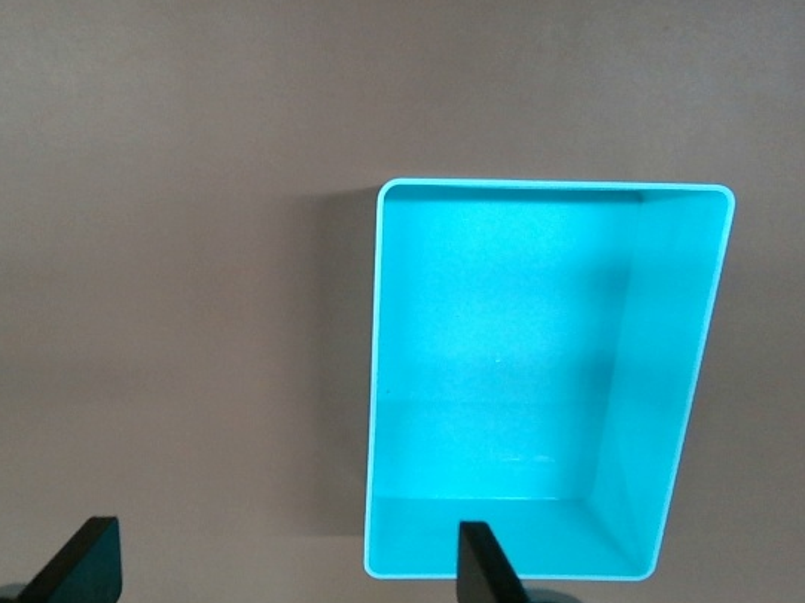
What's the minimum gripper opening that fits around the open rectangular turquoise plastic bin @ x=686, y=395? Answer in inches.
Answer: About 10 inches.
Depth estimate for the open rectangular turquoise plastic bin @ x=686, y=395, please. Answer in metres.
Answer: About 0.42 metres.
